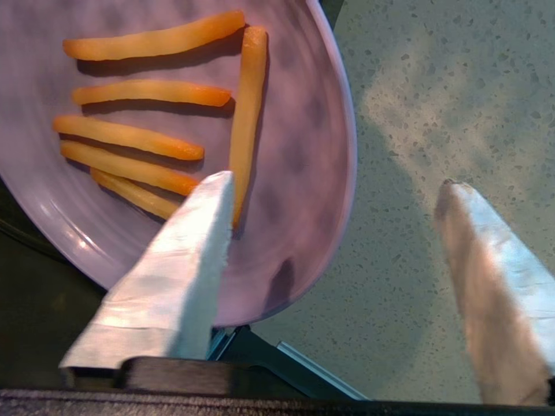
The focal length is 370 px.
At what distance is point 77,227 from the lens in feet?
0.737

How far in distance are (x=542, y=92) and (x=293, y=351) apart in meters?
0.262

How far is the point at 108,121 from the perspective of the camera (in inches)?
8.12

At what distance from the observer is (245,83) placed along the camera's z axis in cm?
15.7

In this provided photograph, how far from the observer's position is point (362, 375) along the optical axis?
30.5 centimetres

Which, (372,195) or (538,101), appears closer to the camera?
(538,101)

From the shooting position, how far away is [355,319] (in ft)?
0.939

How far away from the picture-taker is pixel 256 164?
0.175 m

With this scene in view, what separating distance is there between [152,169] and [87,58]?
6.3cm

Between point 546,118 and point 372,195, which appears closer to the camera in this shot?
point 546,118

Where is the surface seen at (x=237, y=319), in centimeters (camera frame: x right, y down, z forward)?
(-2.0, 5.5, 18.6)

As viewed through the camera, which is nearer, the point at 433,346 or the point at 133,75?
the point at 133,75

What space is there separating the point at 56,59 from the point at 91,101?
0.027 m

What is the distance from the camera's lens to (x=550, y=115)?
0.179m

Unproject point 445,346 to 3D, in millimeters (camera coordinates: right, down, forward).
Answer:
(125, 103, 266)

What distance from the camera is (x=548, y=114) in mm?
179

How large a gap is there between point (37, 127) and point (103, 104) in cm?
4.1

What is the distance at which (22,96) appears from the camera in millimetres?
204

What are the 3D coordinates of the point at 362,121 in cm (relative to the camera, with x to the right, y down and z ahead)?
(5.1, -5.2, 22.0)

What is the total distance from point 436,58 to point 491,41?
0.085 feet

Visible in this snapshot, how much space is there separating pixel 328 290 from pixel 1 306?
22.6cm
